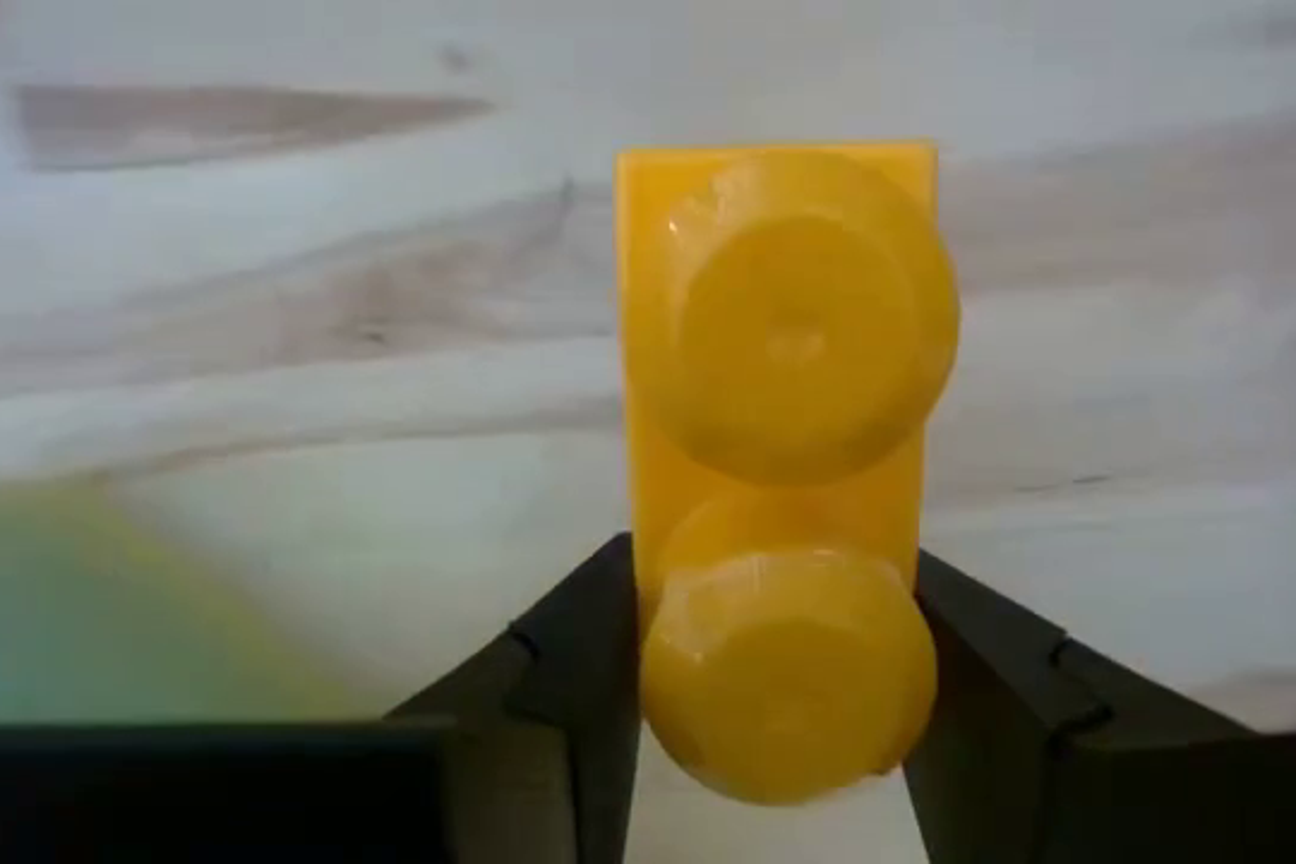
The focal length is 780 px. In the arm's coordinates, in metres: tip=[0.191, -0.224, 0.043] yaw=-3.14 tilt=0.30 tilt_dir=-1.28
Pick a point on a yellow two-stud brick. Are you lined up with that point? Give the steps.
Yellow two-stud brick: at (786, 313)
Going straight down, the gripper lands at: (766, 567)
Error right in the image ≈ 0.001 m
Error up in the image ≈ 0.032 m
Image right, in the arm's axes = (cos(yaw), sin(yaw)) = (cos(-3.14), sin(-3.14)) = (-1.000, -0.002)
Image up, in the arm's axes = (-sin(yaw), cos(yaw)) = (0.002, -1.000)
Move = error right × image right + error up × image up = 0.001 × (-1.000, -0.002) + 0.032 × (0.002, -1.000) = (-0.001, -0.032) m
Goal = tip + move = (0.191, -0.224) + (-0.001, -0.032) = (0.190, -0.256) m
Distance to move = √((-0.001)² + (-0.032)²) = 0.032 m
Lined up (within 0.02 m)? 0.032 ≥ 0.02, so no
